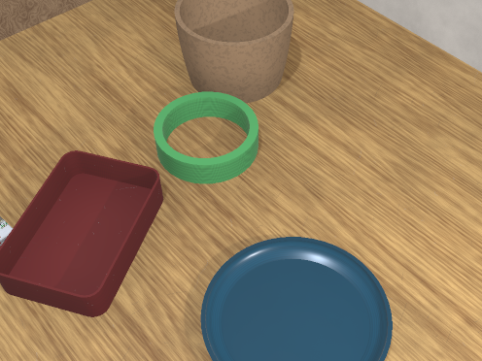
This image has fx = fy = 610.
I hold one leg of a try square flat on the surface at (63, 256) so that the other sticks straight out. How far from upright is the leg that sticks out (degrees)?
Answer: 0°
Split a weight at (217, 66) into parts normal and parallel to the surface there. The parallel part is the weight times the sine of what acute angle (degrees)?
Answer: 85°
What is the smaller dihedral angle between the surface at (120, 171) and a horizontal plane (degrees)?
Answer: 90°
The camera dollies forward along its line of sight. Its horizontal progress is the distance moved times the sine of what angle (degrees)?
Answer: 41°
